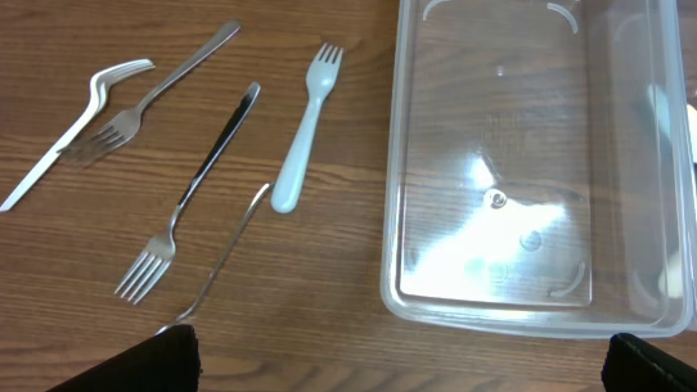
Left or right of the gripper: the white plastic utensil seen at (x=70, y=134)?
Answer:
left
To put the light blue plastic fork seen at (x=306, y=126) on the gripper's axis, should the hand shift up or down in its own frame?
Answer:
down
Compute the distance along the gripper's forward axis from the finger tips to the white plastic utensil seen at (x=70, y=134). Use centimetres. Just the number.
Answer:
26.6
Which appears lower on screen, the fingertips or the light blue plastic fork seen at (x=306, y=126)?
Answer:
the fingertips
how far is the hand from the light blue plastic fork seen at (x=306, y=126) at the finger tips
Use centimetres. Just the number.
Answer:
29.4
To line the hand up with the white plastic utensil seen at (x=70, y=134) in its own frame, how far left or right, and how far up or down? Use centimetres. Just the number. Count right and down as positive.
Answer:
[-28.3, 3.2]
